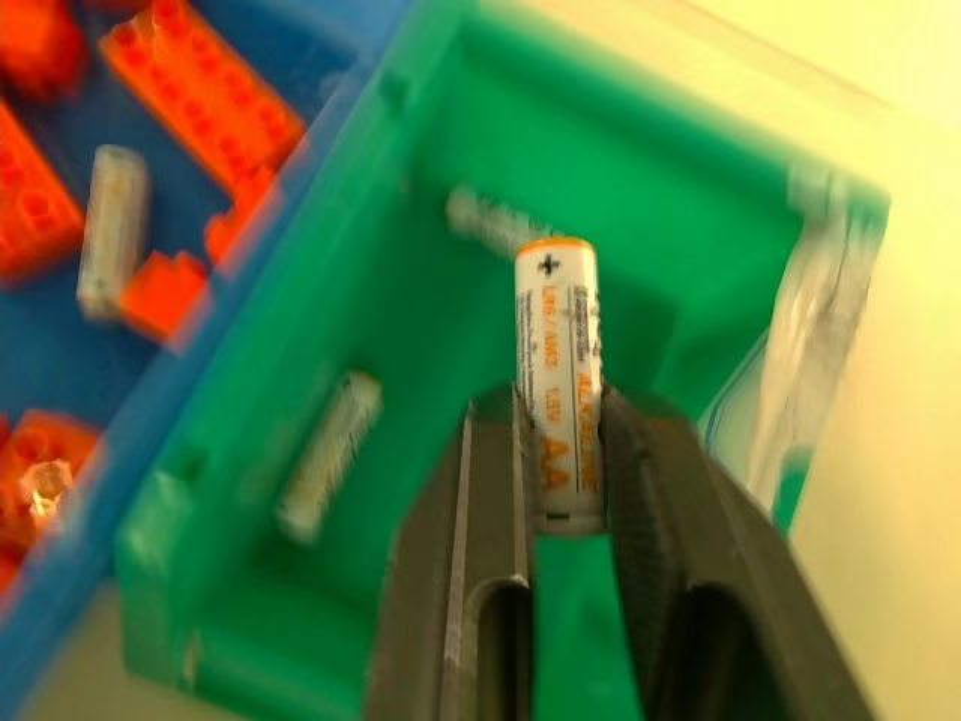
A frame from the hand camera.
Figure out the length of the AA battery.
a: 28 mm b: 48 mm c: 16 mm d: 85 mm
b
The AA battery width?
13 mm
